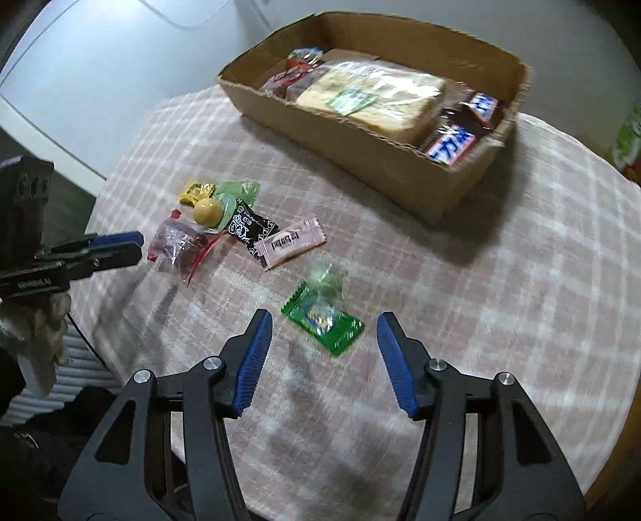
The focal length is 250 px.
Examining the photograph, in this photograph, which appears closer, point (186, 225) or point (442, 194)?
point (442, 194)

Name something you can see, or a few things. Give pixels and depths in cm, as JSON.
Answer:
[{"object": "green packet", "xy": [324, 320], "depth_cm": 14.3}, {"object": "yellow ball candy", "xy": [207, 212], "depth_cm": 18.5}, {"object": "cardboard box", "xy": [400, 160], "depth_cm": 10.6}, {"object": "pink packet", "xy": [290, 242], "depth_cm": 16.6}, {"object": "black packet", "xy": [250, 226], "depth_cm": 17.6}]

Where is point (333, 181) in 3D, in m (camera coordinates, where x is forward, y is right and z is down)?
(0.178, 0.009, -0.053)

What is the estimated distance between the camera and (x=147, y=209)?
0.24 metres

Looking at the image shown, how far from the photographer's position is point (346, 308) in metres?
0.14

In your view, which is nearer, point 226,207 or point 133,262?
point 133,262

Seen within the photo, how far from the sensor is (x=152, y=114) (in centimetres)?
36.3

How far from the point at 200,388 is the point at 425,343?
11.6 cm

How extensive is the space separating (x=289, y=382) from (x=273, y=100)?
182 millimetres

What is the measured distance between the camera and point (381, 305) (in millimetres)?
140

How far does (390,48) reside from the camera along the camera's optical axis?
19.2cm

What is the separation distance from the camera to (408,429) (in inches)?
4.25

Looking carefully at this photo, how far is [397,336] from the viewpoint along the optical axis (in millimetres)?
93

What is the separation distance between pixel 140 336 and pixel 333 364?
0.19 metres

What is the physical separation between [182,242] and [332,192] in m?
0.12

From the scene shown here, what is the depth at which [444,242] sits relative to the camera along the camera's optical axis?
0.462 feet

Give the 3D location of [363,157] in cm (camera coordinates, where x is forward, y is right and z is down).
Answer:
(13.2, 2.4, -5.4)

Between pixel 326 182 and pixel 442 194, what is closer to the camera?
pixel 442 194
